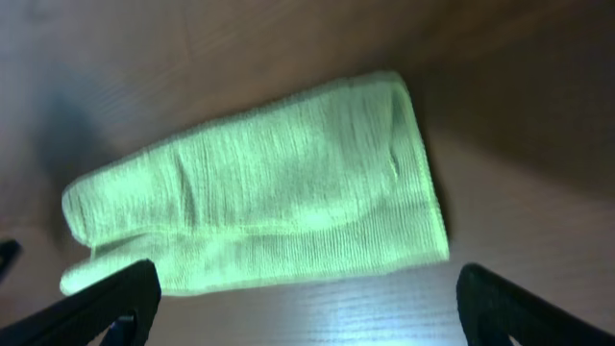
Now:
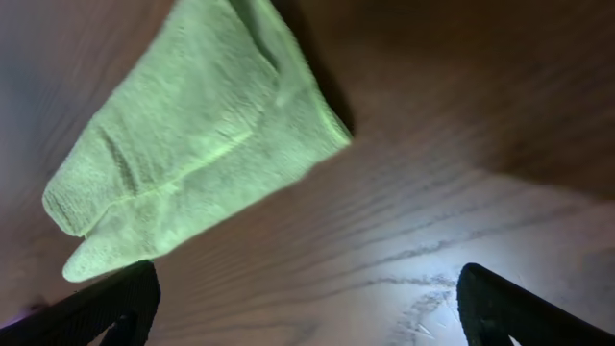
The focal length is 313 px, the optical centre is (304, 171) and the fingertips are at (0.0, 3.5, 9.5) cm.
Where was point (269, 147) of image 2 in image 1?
[368, 239]
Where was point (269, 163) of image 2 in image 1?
[363, 253]
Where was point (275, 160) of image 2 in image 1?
[370, 252]
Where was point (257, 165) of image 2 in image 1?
[348, 250]
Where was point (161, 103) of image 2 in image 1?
[264, 161]
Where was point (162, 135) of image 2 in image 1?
[248, 188]
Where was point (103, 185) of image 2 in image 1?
[147, 206]
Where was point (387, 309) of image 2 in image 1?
out of view
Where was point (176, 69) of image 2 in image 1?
[298, 141]
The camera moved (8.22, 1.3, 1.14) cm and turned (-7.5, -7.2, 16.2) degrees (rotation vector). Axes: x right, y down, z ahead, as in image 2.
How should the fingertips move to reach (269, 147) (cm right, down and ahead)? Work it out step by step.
Same point in image 1: (368, 239)
Lens distortion: small
Corrected for the turn = (368, 239) rotated by (7.5, 7.2, -16.2) degrees = (420, 173)
Parallax in x = 420 − 269 = 151 px
Pixels from centre = 420 − 304 = 116 px
Depth = (focal length × move right − pixels from centre × move ahead) ÷ parallax = (313 × 8.22 − 116 × 1.14) ÷ 151 = (2572.86 − 132.24) ÷ 151 = 2440.62 ÷ 151 = 16.2 cm
Right of the camera = (x − centre x) × depth ÷ focal length = (269 − 304) × 16.2 ÷ 313 = -1.8 cm
Down from the camera = (y − centre y) × depth ÷ focal length = (147 − 171) × 16.2 ÷ 313 = -1.2 cm
Offset = (right, down, depth) − fingertips = (-1.8, -1.2, 16.2) − (0.0, 3.5, 9.5) = (-1.8, -4.7, 6.7) cm
Would the fingertips close on that exact spot? no
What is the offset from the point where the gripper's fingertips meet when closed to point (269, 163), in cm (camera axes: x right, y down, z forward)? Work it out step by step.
Same point in image 1: (363, 253)
Lens distortion: small
Corrected for the turn = (363, 253) rotated by (7.5, 7.2, -16.2) degrees = (418, 188)
Parallax in x = 418 − 269 = 149 px
Pixels from centre = 418 − 304 = 114 px
Depth = (focal length × move right − pixels from centre × move ahead) ÷ parallax = (313 × 8.22 − 114 × 1.14) ÷ 149 = (2572.86 − 129.96) ÷ 149 = 2442.9 ÷ 149 = 16.4 cm
Right of the camera = (x − centre x) × depth ÷ focal length = (269 − 304) × 16.4 ÷ 313 = -1.8 cm
Down from the camera = (y − centre y) × depth ÷ focal length = (163 − 171) × 16.4 ÷ 313 = -0.4 cm
Offset = (right, down, depth) − fingertips = (-1.8, -0.4, 16.4) − (0.0, 3.5, 9.5) = (-1.8, -3.9, 6.9) cm
Would the fingertips close on that exact spot? no
